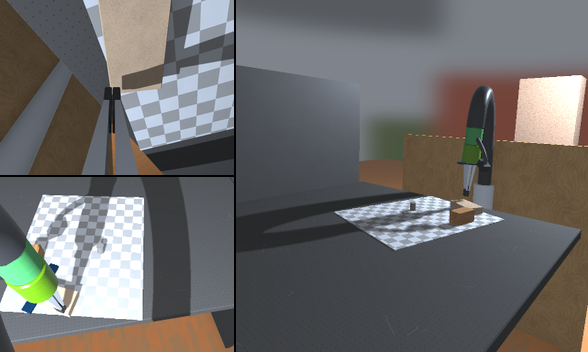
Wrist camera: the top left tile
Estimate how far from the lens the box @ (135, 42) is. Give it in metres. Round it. Around 0.12 meters
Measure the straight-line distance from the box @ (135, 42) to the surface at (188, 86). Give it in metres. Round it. Around 0.11 meters
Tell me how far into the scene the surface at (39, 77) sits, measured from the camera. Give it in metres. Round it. Around 0.55 meters
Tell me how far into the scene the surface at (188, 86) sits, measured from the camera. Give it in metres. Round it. Around 0.18 meters
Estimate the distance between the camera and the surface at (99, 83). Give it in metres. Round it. Around 0.17 meters
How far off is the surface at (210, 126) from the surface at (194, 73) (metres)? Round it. Around 0.12 meters
